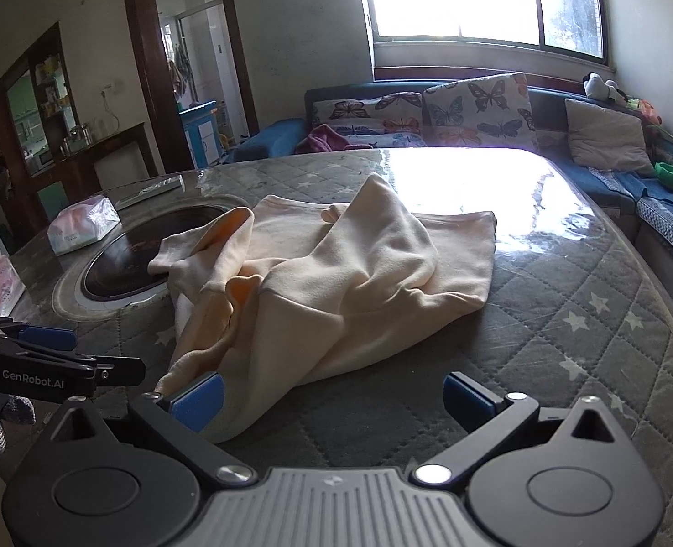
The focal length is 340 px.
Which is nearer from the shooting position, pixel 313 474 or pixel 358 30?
pixel 313 474

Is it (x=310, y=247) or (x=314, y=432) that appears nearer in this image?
(x=314, y=432)

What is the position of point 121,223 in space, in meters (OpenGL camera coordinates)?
(-0.392, 0.096, -0.528)

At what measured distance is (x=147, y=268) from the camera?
353 millimetres

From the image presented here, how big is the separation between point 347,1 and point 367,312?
6.847 feet

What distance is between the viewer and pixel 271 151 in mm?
1364

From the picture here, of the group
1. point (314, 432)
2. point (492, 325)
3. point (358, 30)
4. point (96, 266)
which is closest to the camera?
point (314, 432)

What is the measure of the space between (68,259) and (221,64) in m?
4.18

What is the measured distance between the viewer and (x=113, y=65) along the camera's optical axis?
1.81 meters

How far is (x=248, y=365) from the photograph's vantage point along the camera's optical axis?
0.19 meters

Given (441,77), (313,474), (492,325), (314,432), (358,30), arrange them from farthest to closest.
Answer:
(441,77), (358,30), (492,325), (314,432), (313,474)

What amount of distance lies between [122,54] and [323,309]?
2775 millimetres

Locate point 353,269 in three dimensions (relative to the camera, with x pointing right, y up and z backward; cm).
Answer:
(1.2, 0.3, -23.9)

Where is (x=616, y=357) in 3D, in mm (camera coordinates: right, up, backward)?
(205, -57, -180)

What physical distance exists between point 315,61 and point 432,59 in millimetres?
967

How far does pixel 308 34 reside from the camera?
1675 mm

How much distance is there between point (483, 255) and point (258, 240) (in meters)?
0.23

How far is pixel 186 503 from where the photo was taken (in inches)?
1.71

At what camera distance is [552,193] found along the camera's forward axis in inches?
15.83

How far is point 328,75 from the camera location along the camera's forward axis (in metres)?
1.82

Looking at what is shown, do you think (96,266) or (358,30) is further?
(358,30)

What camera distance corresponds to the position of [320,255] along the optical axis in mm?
261

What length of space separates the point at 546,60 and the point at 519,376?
287.0cm
